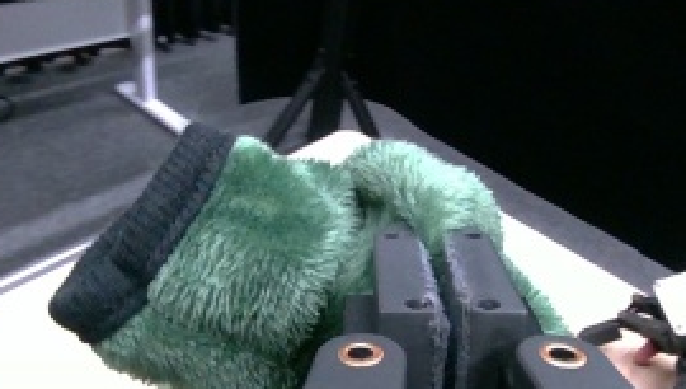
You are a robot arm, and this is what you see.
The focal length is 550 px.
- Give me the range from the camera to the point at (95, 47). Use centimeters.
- Depth: 221.7cm.
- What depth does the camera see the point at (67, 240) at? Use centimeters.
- I'd estimate 141.5cm.
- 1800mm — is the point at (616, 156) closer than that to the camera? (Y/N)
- Y
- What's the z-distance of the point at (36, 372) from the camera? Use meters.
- The point at (36, 372) sits about 0.419m away.
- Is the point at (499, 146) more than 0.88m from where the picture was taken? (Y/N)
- Y
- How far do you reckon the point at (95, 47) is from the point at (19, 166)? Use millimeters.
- I'd say 764mm.
